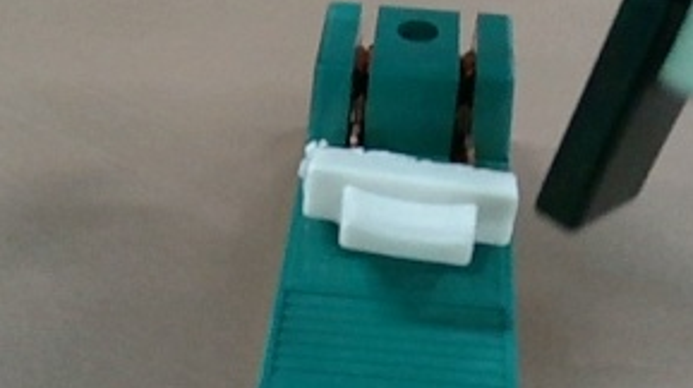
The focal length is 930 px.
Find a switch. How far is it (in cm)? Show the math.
Location: (396, 317)
Endpoints: (284, 253), (513, 274)
Apparent span = sqrt((513 - 284)^2 + (274 - 253)^2) = 230 px
True span: about 4.2 cm
Distance from the camera = focal length * true span / apparent span = 930 * 4.2 / 230 = 17.0 cm
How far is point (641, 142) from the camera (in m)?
0.15
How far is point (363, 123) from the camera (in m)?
0.19
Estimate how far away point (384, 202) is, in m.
0.16
